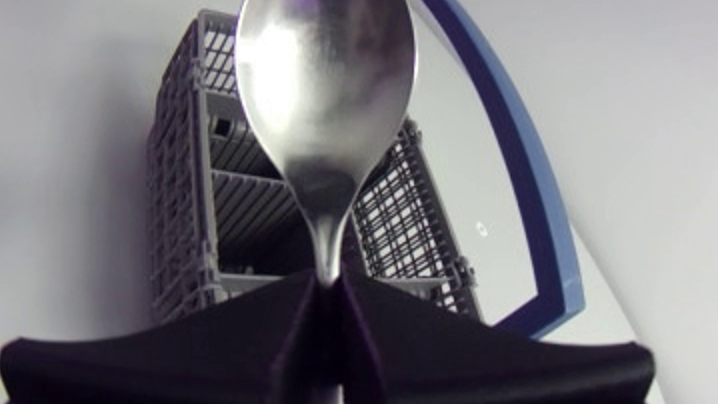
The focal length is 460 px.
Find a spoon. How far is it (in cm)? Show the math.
Pixel: (323, 25)
Endpoints: (245, 110), (405, 110)
Size in the image = 405 - 245 = 160 px
Physical size ≈ 3.8 cm
Depth = focal length * physical size / size in the image = 460 * 3.8 / 160 = 10.9 cm
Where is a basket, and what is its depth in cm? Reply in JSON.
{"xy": [229, 233], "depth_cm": 25.7}
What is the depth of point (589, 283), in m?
0.596
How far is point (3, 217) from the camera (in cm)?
22.1
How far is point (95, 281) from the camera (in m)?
0.238
